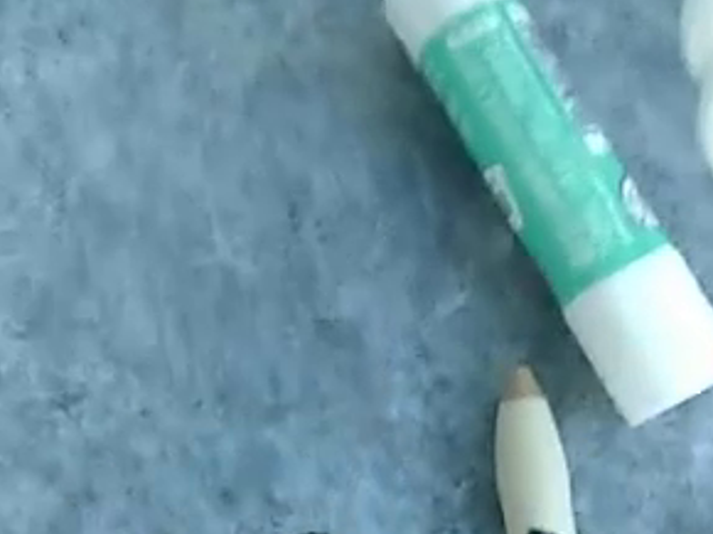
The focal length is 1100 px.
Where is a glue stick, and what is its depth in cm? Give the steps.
Position in the image: (556, 178)
Edge pixels: (503, 207), (609, 145)
Span in the image = √((609 − 503)² + (207 − 145)²) = 123 px
True span ≈ 1.9 cm
Distance = focal length × true span ÷ span in the image = 1100 × 1.9 ÷ 123 = 17.0 cm
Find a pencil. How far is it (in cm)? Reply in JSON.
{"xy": [532, 473], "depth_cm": 16.7}
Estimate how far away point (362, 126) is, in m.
0.184
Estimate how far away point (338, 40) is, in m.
0.188
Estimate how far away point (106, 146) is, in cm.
17.9
